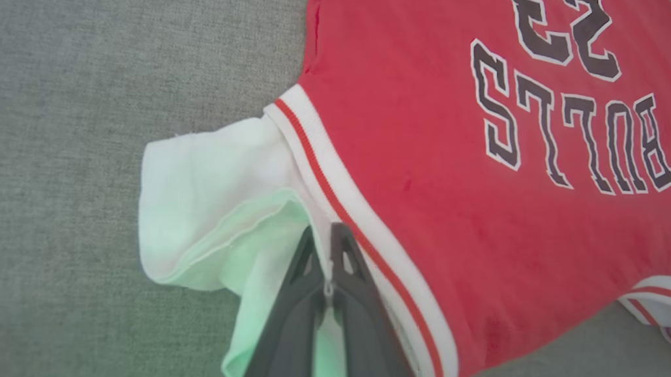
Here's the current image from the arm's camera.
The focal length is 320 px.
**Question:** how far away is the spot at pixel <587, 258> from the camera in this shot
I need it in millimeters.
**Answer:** around 144 mm

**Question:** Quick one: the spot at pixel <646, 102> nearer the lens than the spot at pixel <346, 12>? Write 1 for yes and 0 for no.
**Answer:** 0

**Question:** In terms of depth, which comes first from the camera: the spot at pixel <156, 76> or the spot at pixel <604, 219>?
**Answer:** the spot at pixel <156, 76>

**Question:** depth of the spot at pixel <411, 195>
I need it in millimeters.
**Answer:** around 129 mm

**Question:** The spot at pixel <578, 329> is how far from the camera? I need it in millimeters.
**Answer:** around 161 mm

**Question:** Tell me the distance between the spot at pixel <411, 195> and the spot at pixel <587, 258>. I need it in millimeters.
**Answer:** around 91 mm

